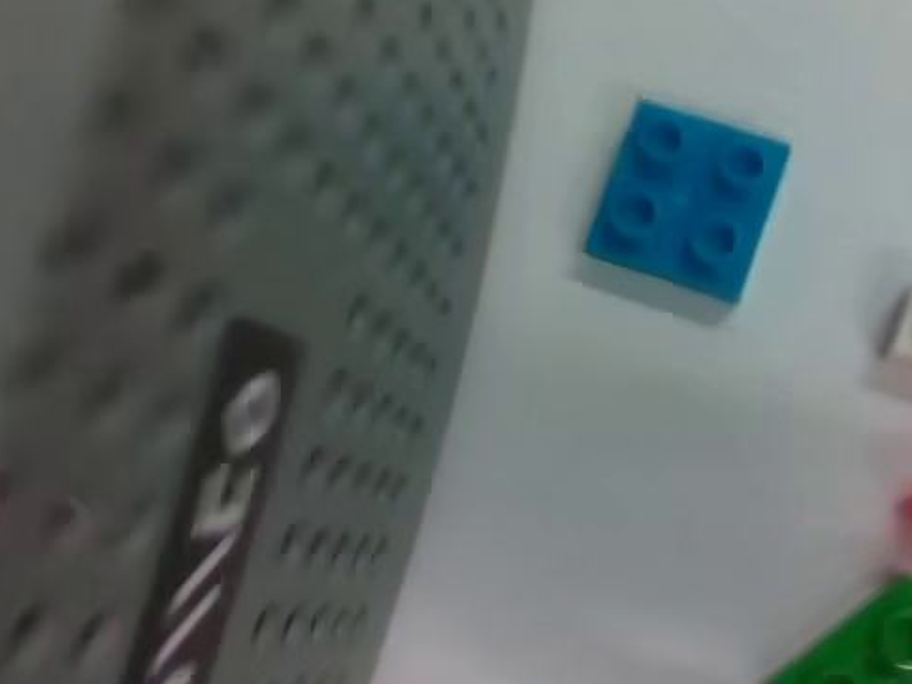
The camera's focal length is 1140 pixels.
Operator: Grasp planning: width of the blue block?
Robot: 1.2 inches wide.
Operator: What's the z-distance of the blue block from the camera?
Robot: Close to 8.5 inches.
